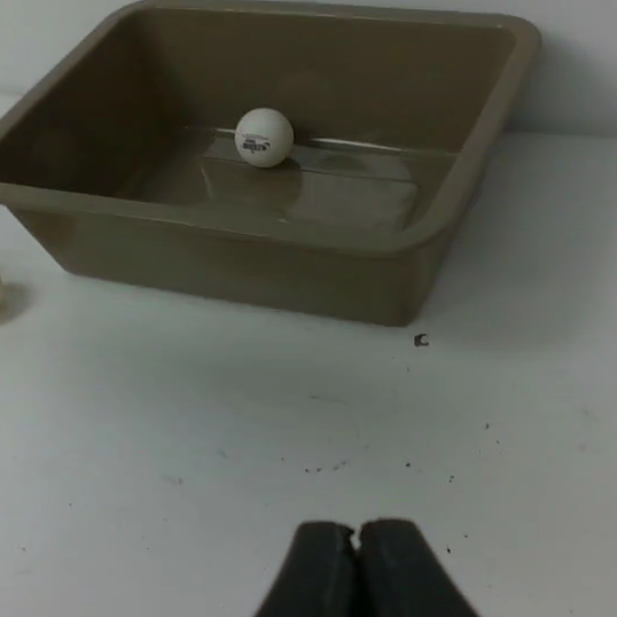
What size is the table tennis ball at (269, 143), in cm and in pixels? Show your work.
Real span ≈ 4.0 cm
Edge pixels: (243, 116), (285, 159)
Apparent span = sqrt((285 - 243)^2 + (159 - 116)^2) = 60 px
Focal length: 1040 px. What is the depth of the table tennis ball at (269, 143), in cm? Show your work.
Depth = focal length * real span / apparent span = 1040 * 4.0 / 60 = 69.3 cm
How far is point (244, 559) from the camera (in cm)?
49.6
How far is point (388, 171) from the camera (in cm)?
69.8
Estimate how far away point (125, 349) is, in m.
0.614
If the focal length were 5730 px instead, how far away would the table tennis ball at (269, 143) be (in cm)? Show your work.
Depth = focal length * real span / apparent span = 5730 * 4.0 / 60 = 382.0 cm
